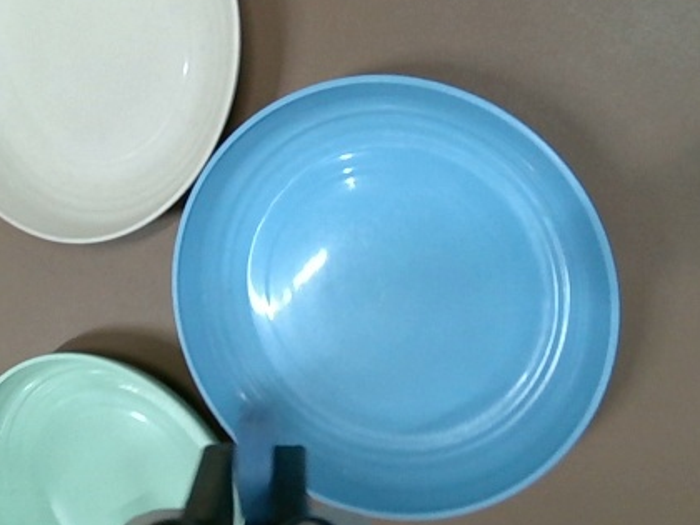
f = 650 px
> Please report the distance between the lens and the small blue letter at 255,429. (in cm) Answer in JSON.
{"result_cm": 14.8}
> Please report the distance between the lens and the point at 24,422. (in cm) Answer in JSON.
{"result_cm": 38.0}
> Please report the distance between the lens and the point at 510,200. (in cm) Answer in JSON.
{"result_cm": 28.3}
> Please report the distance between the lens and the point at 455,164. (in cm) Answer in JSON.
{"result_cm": 28.5}
